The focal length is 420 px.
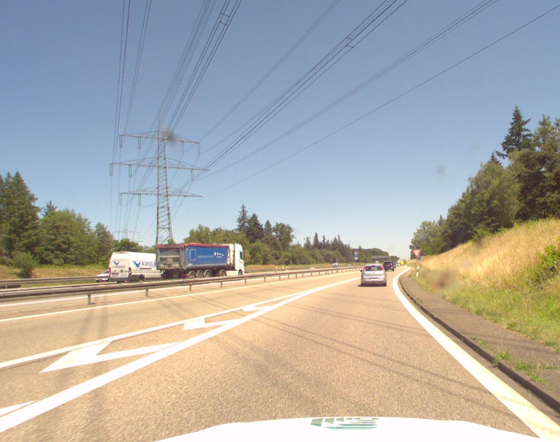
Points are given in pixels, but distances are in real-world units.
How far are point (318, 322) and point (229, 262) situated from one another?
32.0 m

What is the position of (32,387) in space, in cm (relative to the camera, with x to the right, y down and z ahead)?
(-293, 201, 538)

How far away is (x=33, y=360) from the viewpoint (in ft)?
22.9

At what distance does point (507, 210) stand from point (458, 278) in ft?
147

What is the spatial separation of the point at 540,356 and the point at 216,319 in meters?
8.46

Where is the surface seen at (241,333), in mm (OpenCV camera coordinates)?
(-782, 2428, 9112)

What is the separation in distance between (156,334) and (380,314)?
20.3ft

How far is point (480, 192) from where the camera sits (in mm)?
62265

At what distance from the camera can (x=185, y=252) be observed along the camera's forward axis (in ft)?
112

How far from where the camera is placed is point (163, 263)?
33.1 meters

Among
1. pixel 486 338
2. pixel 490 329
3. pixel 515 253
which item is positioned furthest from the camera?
pixel 515 253

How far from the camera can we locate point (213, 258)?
38513 millimetres

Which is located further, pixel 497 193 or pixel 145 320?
pixel 497 193

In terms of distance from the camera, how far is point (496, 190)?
5948cm

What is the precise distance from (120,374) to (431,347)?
4954mm

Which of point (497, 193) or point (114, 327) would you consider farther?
point (497, 193)

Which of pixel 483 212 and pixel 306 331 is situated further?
pixel 483 212

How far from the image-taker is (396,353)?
6.55 m

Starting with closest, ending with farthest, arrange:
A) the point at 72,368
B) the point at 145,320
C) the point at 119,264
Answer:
the point at 72,368 < the point at 145,320 < the point at 119,264

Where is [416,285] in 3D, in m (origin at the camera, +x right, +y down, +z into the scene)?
(8.26, 3.78, 23.84)

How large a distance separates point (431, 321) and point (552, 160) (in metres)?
32.3

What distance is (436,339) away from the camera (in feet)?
25.3

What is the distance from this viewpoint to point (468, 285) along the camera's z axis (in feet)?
53.2
